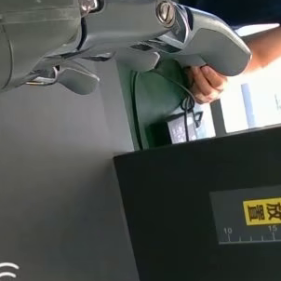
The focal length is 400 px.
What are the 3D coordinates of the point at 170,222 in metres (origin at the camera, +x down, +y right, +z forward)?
(0.080, 0.029, 0.382)

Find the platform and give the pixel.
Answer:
[26, 222]

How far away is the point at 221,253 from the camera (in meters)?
0.36

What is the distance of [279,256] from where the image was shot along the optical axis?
13.21 inches

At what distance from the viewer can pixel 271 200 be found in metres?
0.34

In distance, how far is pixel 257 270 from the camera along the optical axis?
0.35 meters

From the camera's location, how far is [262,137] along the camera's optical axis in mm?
337

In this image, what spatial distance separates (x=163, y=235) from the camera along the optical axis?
0.39 m

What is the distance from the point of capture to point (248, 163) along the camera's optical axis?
34.4 cm

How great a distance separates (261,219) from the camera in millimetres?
340

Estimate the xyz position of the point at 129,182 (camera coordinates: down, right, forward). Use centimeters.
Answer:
(4.3, -1.1, 40.1)
